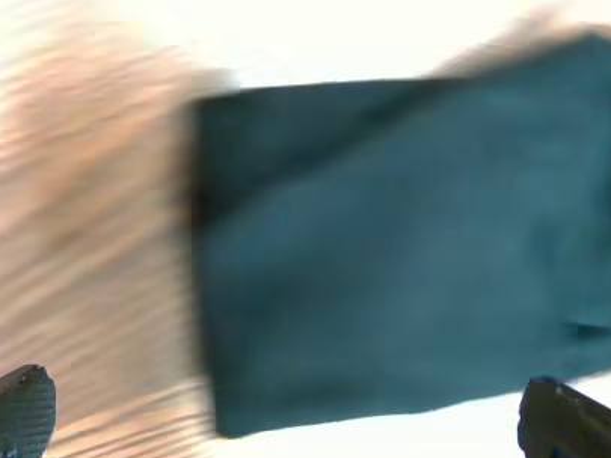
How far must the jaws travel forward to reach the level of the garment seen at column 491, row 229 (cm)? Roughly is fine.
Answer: Approx. 13 centimetres.
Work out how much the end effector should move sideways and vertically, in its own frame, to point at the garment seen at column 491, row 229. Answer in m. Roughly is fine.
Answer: The gripper should go 0.09 metres to the right and 0.03 metres down.
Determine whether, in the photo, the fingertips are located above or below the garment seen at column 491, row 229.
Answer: The fingertips appear below the garment seen at column 491, row 229 in the photo.
